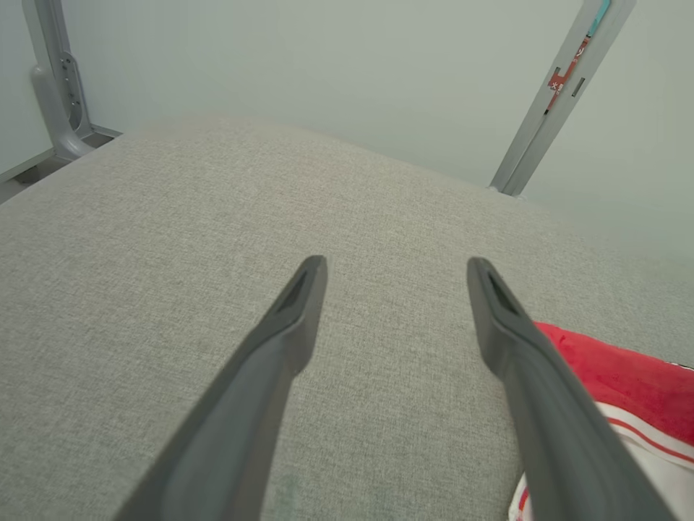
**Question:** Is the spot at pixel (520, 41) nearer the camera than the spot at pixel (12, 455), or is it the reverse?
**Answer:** The spot at pixel (12, 455)

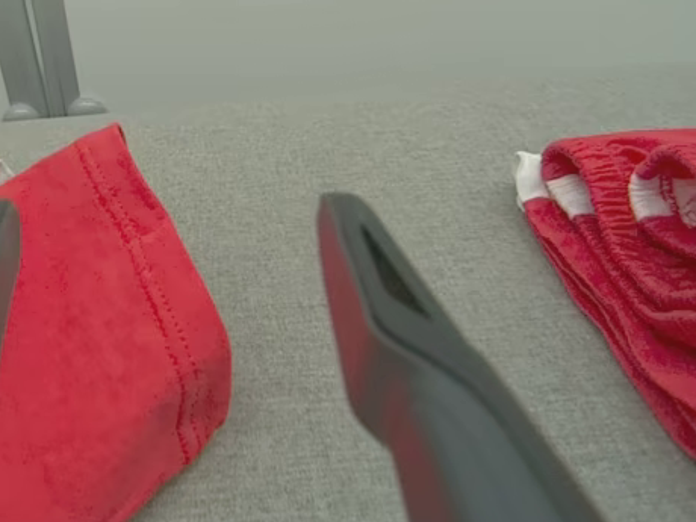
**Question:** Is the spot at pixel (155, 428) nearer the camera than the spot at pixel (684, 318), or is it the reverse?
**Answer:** The spot at pixel (155, 428)

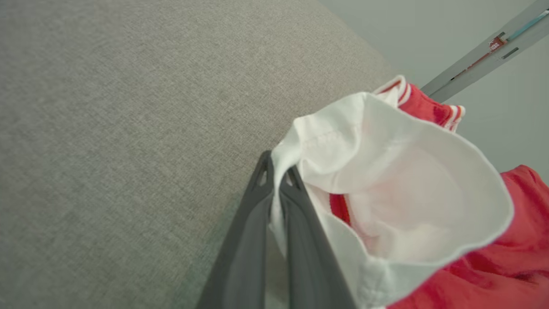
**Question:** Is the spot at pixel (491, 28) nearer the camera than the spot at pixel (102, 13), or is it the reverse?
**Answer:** The spot at pixel (102, 13)

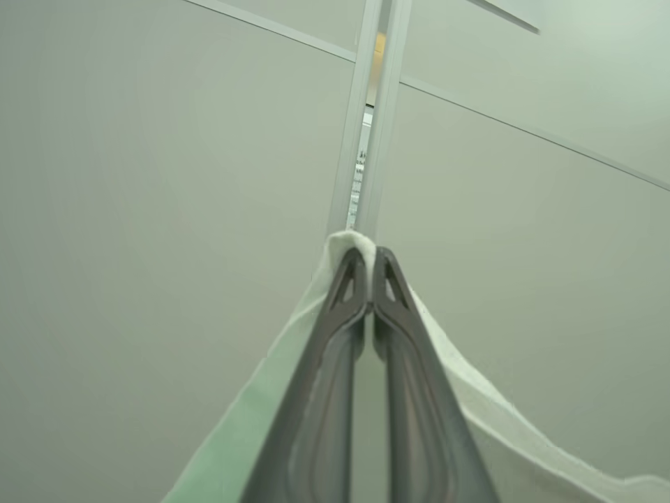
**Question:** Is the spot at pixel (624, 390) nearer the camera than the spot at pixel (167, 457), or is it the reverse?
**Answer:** The spot at pixel (167, 457)

